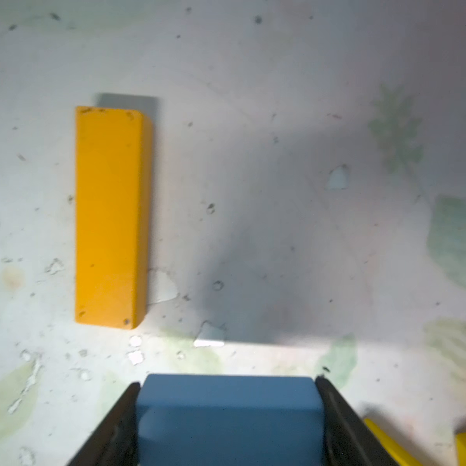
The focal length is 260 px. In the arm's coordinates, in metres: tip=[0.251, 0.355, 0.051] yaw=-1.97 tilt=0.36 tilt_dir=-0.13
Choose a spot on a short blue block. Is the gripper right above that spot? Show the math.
Short blue block: at (229, 419)
Where the gripper would land: (221, 388)
Gap right in the image ≈ 0.004 m
Gap up in the image ≈ 0.005 m (as if seen from straight overhead; perspective puts the point's pixel below the landing spot)
Image right, in the arm's axes = (cos(yaw), sin(yaw)) = (cos(-1.97), sin(-1.97)) = (-0.389, -0.921)
Image up, in the arm's axes = (-sin(yaw), cos(yaw)) = (0.921, -0.389)
Move = gap right * image right + gap up * image up = 0.004 * (-0.389, -0.921) + 0.005 * (0.921, -0.389) = (0.003, -0.006) m
Goal = tip + move = (0.251, 0.355) + (0.003, -0.006) = (0.254, 0.349) m
Distance to move = sqrt(0.003^2 + (-0.006)^2) = 0.007 m
Lined up (within 0.02 m)? 0.007 < 0.02, so yes
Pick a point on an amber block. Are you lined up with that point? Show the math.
Amber block: at (109, 213)
Where the gripper would land: (221, 388)
Gap right in the image ≈ -0.052 m
Gap up in the image ≈ 0.058 m
Image right, in the arm's axes = (cos(yaw), sin(yaw)) = (cos(-1.97), sin(-1.97)) = (-0.389, -0.921)
Image up, in the arm's axes = (-sin(yaw), cos(yaw)) = (0.921, -0.389)
Move = gap right * image right + gap up * image up = -0.052 * (-0.389, -0.921) + 0.058 * (0.921, -0.389) = (0.074, 0.025) m
Goal = tip + move = (0.251, 0.355) + (0.074, 0.025) = (0.325, 0.380) m
Distance to move = sqrt(0.074^2 + 0.025^2) = 0.078 m
Lined up (within 0.02 m)? 0.078 >= 0.02, so no
